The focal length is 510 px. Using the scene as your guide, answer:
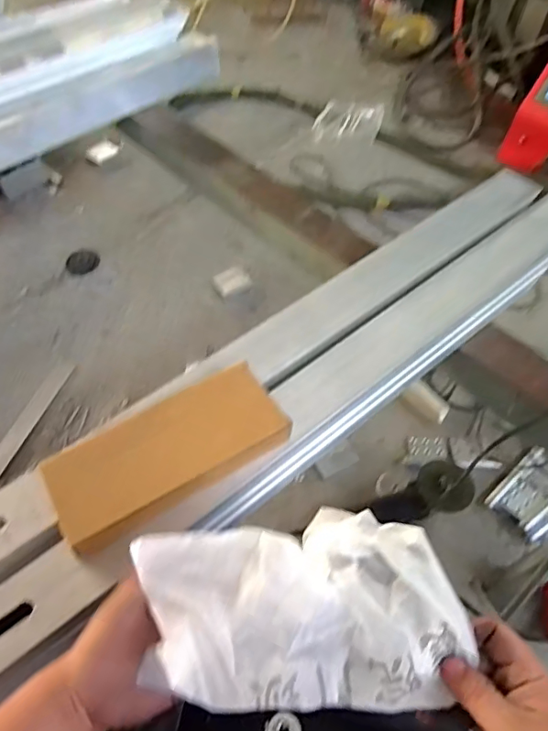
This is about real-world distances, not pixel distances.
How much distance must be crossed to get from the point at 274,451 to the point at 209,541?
0.19 m

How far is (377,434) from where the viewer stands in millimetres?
1142

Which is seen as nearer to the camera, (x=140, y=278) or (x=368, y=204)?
(x=140, y=278)

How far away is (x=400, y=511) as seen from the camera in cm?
99.7

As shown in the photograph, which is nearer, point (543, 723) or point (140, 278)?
point (543, 723)

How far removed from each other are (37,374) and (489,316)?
3.441 feet

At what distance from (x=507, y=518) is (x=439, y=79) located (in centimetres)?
184.0

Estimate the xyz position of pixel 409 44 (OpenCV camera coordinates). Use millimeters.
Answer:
(572, -1362, 2279)

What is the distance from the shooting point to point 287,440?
0.56m

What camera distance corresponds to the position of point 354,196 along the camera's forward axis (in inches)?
66.18

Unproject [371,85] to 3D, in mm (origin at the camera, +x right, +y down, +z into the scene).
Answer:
(400, -1153, 2200)

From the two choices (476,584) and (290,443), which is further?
(476,584)

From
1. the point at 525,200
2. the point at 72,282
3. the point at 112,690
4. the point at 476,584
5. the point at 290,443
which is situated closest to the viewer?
the point at 112,690

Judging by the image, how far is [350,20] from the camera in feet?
8.01

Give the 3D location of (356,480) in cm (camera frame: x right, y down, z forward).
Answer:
(17.5, 24.9, 109.5)

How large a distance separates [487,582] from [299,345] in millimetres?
656

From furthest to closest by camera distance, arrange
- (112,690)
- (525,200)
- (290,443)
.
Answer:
(525,200) > (290,443) > (112,690)

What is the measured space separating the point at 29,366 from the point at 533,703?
4.175 ft

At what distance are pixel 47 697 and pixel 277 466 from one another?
0.30 meters

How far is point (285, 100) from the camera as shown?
2082 mm

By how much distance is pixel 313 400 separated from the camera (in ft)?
1.95

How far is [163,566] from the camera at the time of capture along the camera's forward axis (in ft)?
1.20

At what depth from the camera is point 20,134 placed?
1060 mm
